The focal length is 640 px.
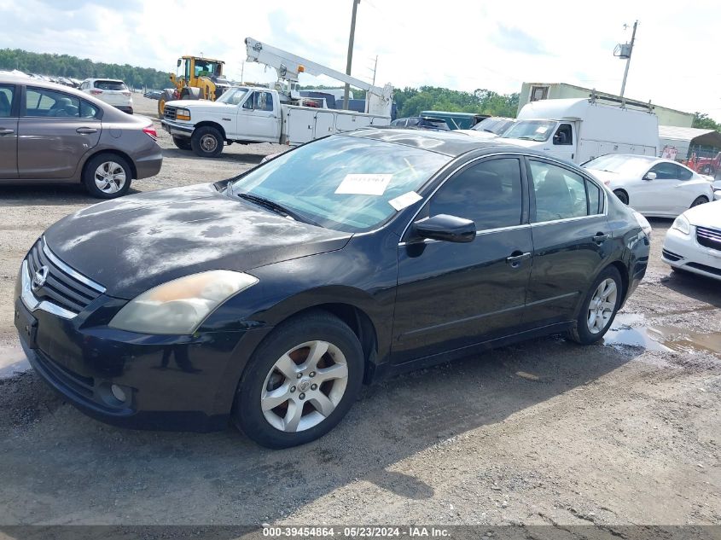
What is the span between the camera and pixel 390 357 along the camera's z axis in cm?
375

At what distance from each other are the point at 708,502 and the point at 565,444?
30.7 inches

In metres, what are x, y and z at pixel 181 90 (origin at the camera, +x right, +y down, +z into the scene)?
(-7.84, -7.87, 27.80)

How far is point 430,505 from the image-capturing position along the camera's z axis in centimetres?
306

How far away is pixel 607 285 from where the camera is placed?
17.8 ft

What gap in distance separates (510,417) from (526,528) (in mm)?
1115

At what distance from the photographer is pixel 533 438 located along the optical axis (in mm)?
3822

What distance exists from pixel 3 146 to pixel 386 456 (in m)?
7.18

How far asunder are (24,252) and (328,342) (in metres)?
4.40

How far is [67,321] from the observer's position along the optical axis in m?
2.94

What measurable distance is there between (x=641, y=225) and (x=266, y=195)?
3.50 metres

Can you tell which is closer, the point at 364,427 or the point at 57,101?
the point at 364,427

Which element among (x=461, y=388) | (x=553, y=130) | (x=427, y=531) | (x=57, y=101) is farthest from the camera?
(x=553, y=130)

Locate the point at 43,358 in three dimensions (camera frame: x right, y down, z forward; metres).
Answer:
(-1.58, 0.44, 3.17)

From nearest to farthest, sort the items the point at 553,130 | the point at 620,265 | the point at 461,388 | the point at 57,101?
1. the point at 461,388
2. the point at 620,265
3. the point at 57,101
4. the point at 553,130

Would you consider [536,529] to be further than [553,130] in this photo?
No

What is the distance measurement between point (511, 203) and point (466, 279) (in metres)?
0.78

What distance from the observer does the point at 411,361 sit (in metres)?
3.91

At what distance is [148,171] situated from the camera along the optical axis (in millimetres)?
9570

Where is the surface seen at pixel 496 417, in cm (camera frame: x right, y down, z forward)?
(86, 94, 403)

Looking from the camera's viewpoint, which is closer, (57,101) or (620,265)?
(620,265)

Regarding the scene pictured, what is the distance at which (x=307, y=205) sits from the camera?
4004 millimetres

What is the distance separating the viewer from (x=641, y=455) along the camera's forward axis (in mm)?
3777
